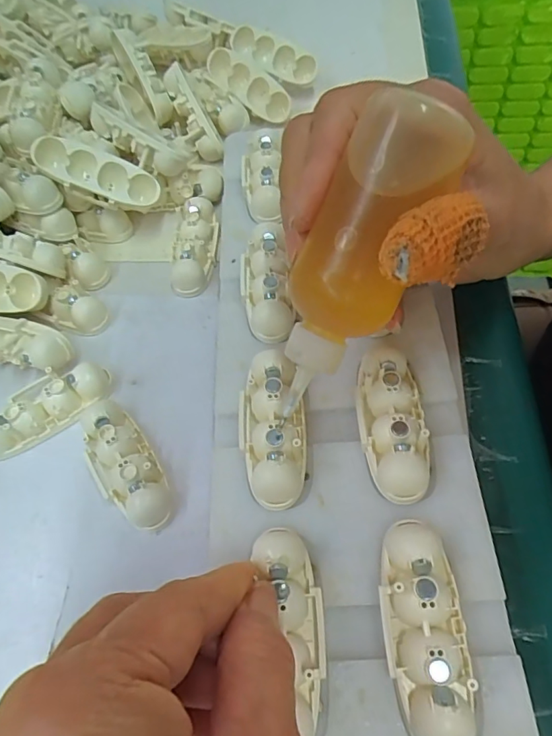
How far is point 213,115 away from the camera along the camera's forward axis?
32.4 centimetres

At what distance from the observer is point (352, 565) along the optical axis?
17.4 cm

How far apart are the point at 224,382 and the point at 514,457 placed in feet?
0.409

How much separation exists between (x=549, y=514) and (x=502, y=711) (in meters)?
0.078

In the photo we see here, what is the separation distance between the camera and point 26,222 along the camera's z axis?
26.9 centimetres

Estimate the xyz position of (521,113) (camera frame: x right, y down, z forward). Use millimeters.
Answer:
(489, -508, 1003)

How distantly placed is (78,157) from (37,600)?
211 mm

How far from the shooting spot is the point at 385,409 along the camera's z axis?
19.3 centimetres

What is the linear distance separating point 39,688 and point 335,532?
0.111 meters

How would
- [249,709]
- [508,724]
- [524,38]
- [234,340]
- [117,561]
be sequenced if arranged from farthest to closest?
[524,38] → [234,340] → [117,561] → [508,724] → [249,709]

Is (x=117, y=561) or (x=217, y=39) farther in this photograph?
(x=217, y=39)

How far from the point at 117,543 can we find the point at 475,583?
0.135 metres

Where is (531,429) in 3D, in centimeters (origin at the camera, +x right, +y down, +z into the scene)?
(10.9, 2.6, 21.5)

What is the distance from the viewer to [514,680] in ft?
0.500

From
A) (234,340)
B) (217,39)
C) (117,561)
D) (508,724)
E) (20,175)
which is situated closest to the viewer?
(508,724)

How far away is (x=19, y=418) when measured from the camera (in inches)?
8.80

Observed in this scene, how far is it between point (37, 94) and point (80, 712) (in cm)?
29.7

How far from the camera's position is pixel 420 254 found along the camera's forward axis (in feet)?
0.438

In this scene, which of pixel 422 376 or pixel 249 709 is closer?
pixel 249 709

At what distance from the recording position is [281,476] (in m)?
0.179

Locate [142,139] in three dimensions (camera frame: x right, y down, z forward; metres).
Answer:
(-0.070, -0.119, 0.263)

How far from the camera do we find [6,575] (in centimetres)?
20.0

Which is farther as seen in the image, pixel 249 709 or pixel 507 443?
pixel 507 443
